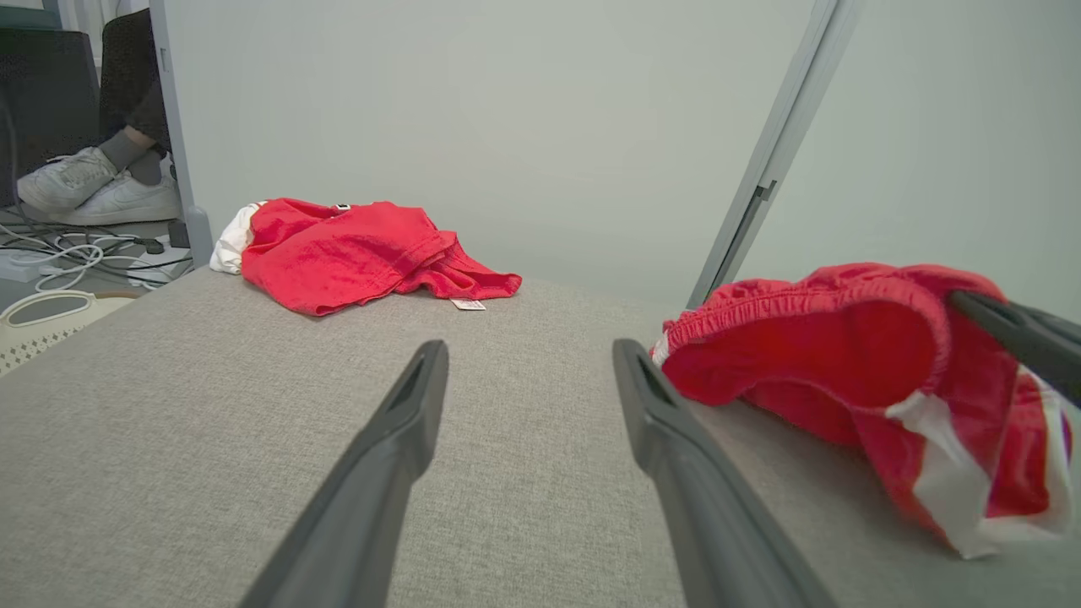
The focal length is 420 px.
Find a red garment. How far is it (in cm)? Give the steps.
Position in the image: (328, 258)
Endpoints: (242, 255), (478, 263)
Apparent size = √((478 − 242)² + (263 − 255)²) = 236 px
Physical size ≈ 21.2 cm
Distance = focal length × physical size / apparent size = 420 × 21.2 / 236 = 37.7 cm
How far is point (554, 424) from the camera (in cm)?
26.7
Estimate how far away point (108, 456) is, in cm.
19.6
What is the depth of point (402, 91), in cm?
64.3
